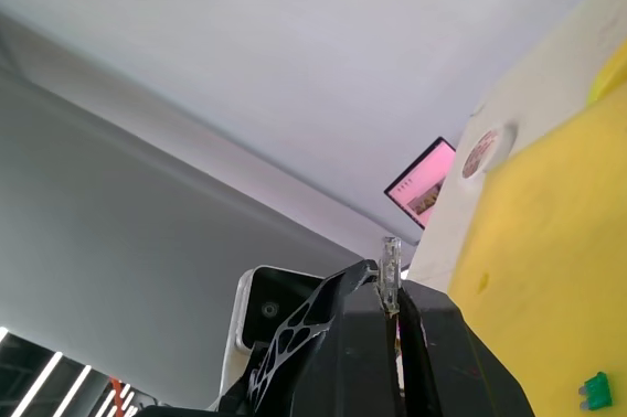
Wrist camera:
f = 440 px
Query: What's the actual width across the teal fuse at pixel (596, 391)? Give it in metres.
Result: 0.016 m
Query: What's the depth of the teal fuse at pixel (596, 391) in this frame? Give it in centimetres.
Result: 24.2 cm
